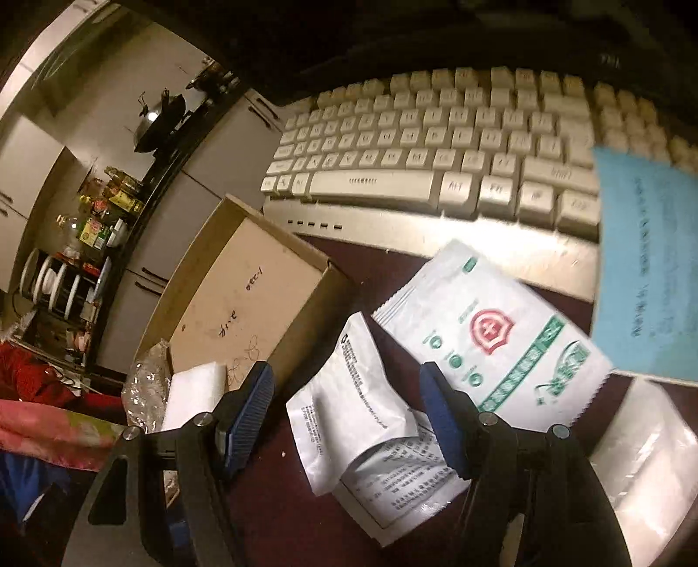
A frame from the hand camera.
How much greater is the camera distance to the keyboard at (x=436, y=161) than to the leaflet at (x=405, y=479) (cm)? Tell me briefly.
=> The keyboard at (x=436, y=161) sits 3.1 centimetres further back.
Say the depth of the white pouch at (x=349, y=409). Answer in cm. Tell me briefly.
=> That's 11.1 centimetres.
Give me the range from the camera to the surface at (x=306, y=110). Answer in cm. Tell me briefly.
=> 21.7 centimetres, roughly.
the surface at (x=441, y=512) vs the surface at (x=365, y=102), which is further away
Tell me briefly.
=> That would be the surface at (x=365, y=102).
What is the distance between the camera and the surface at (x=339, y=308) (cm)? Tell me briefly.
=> Its depth is about 16.1 centimetres.
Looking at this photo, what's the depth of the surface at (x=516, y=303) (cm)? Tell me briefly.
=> Close to 11.0 centimetres.
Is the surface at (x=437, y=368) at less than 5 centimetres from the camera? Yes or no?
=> No
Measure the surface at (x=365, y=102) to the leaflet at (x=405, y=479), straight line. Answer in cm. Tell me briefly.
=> About 24.9 centimetres, straight-line.
